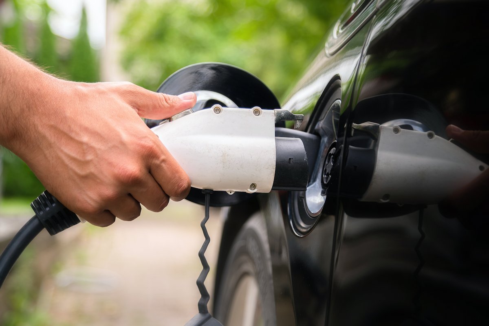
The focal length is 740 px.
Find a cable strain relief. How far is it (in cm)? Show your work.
Position in the image: (53, 213)
Opposite edges: (36, 199), (69, 227)
Size in pixels = √((69 - 36)² + (227 - 199)²) = 43 px
True size ≈ 4.2 cm
Distance = focal length · true size / size in pixels = 740 · 4.2 / 43 = 72.3 cm
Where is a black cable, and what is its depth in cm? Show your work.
Position in the image: (203, 259)
Opposite edges: (202, 313), (207, 190)
Size in pixels = √((207 - 202)² + (313 - 190)²) = 123 px
True size ≈ 11.5 cm
Distance = focal length · true size / size in pixels = 740 · 11.5 / 123 = 69.2 cm
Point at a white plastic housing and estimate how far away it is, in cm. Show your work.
Position in the image: (224, 148)
Opposite edges: (151, 129), (274, 159)
Size in pixels = √((274 - 151)² + (159 - 129)²) = 127 px
True size ≈ 11.5 cm
Distance = focal length · true size / size in pixels = 740 · 11.5 / 127 = 67.0 cm
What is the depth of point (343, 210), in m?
0.64
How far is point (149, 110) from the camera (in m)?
0.70
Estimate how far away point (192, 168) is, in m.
0.67
